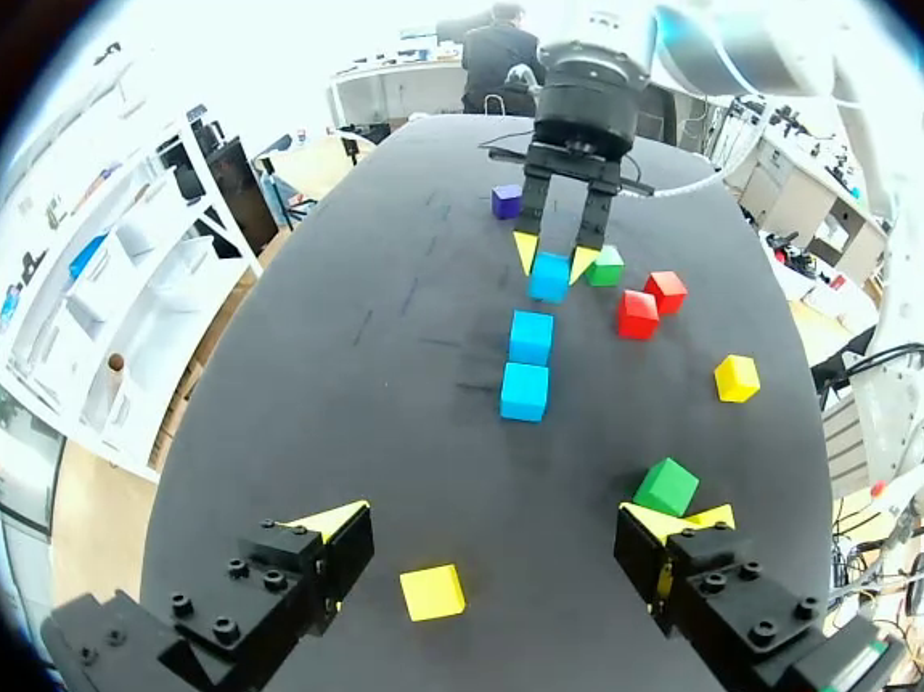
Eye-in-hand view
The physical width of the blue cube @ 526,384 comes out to 3.1 centimetres.
